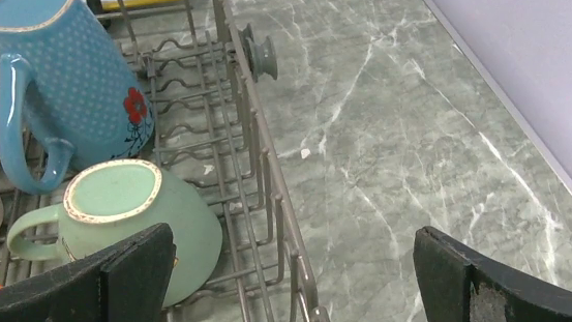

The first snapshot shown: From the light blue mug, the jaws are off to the right as seen in the photo.
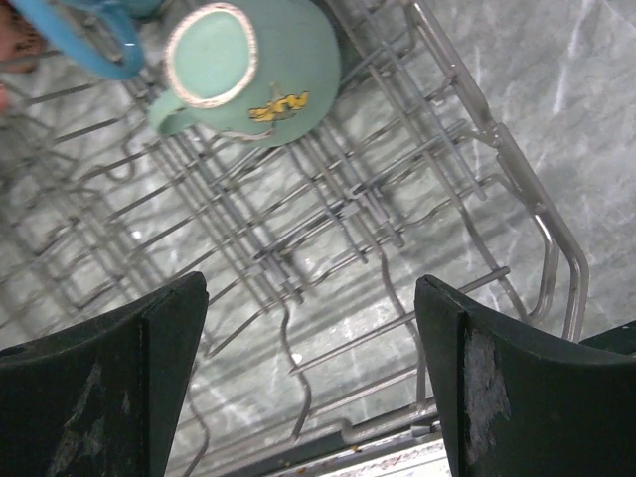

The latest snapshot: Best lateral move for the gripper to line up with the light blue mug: left.
